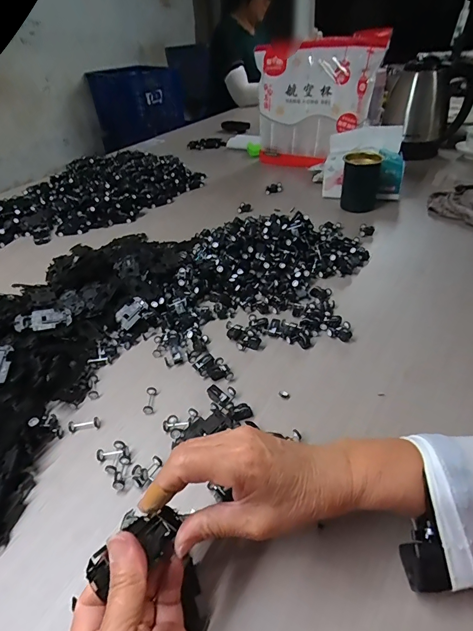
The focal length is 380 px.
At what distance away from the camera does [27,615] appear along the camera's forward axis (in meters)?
0.278

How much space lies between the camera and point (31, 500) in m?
0.346

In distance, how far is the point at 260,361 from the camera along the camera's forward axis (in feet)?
1.531

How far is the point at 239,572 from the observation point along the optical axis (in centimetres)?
28.7

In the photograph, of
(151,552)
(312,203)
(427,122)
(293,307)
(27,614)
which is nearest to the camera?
(151,552)

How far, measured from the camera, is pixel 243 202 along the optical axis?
83.3cm

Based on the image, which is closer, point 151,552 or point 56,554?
point 151,552

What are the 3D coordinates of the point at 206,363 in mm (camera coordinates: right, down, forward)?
(-36, 58, 454)

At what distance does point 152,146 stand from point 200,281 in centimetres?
97.3

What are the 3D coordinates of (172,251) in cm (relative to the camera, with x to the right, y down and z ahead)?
(-10.7, -10.6, 62.5)

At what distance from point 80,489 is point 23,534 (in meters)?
0.053

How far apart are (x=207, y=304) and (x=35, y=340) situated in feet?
0.752

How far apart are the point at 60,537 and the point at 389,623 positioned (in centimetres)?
26.2

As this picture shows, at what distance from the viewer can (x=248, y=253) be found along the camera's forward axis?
1.951ft

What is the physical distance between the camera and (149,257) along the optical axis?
2.049 ft

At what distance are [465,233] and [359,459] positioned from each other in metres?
0.589

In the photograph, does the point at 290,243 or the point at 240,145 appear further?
the point at 240,145

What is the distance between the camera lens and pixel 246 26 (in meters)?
1.713

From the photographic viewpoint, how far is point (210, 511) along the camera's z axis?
0.255 m

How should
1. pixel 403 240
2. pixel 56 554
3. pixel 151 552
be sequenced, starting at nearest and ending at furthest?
pixel 151 552, pixel 56 554, pixel 403 240

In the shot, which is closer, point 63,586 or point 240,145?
point 63,586

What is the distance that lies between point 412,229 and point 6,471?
2.430 ft

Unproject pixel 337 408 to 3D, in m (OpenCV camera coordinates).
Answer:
(0.110, 0.100, 0.407)
